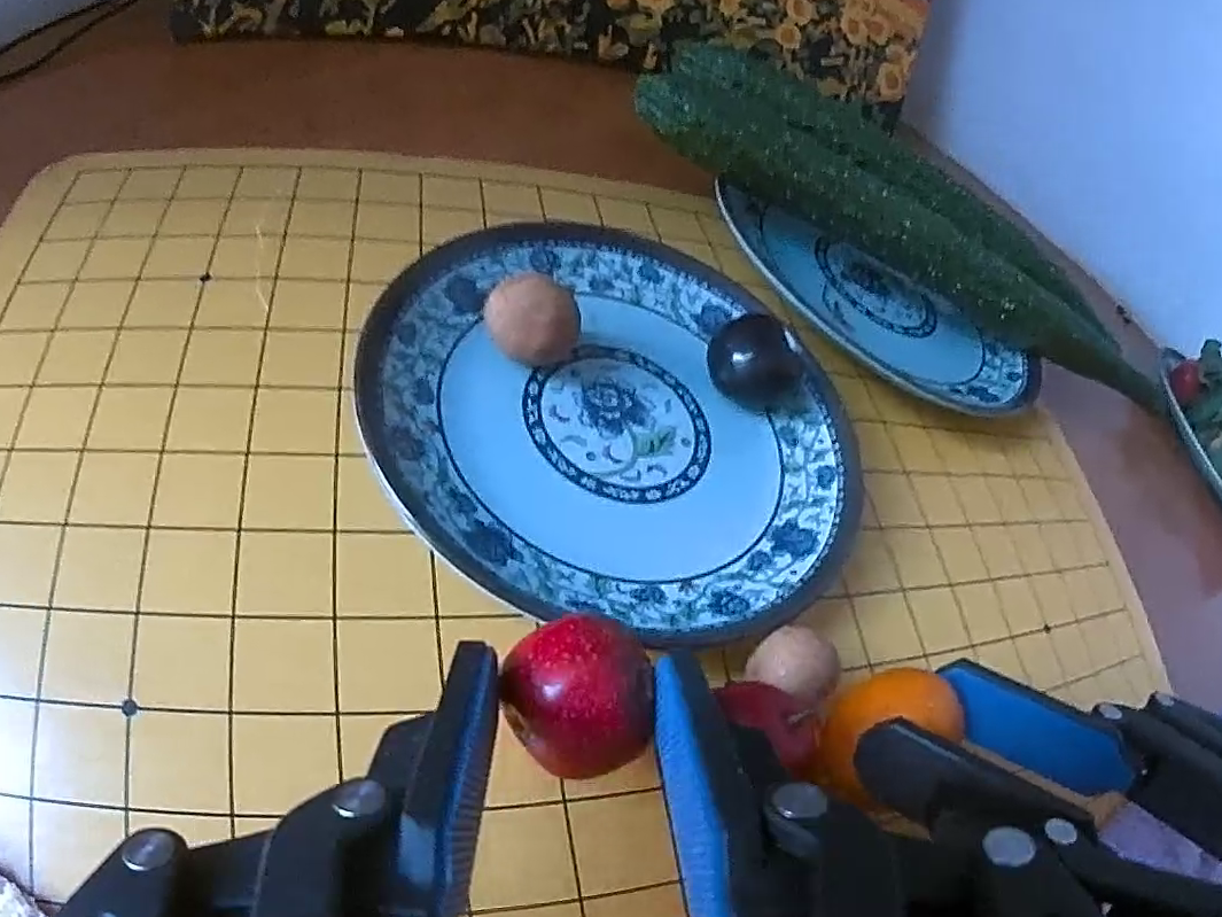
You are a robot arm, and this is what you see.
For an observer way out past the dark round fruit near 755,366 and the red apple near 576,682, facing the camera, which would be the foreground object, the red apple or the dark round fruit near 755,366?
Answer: the dark round fruit
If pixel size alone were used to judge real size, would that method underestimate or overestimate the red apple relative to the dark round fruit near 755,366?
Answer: overestimate
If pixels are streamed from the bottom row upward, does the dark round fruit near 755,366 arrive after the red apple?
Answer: yes
